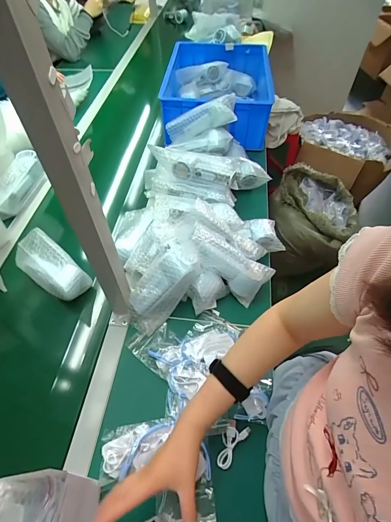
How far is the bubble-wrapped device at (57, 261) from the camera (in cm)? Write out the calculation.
Edges: (21, 240), (81, 295)
Physical span ≈ 18.4 cm
Apparent span = √((81 − 21)² + (295 − 240)²) = 81 px
Focal length ≈ 300 px
Depth = focal length × physical span / apparent span = 300 × 18.4 / 81 = 68.1 cm
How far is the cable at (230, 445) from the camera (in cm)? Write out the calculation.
Edges: (248, 426), (222, 469)
Physical span ≈ 8.4 cm
Apparent span = √((248 − 222)² + (469 − 426)²) = 50 px
Depth = focal length × physical span / apparent span = 300 × 8.4 / 50 = 50.4 cm
